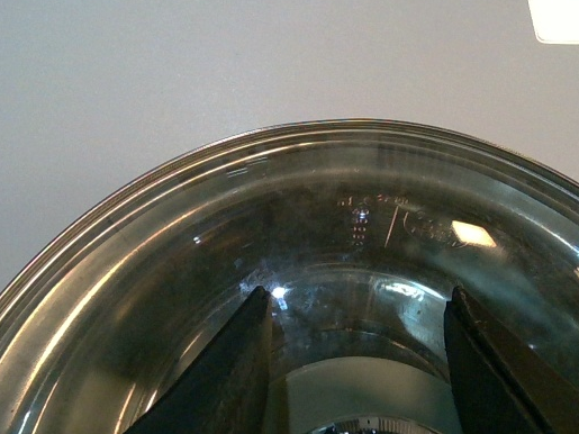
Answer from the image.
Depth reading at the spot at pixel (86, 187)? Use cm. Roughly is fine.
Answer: 32 centimetres
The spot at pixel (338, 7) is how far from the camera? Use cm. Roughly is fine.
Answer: 38 centimetres
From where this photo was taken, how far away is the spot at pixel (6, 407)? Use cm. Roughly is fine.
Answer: 13 centimetres
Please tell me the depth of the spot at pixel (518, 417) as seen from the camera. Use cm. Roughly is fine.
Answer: 7 centimetres
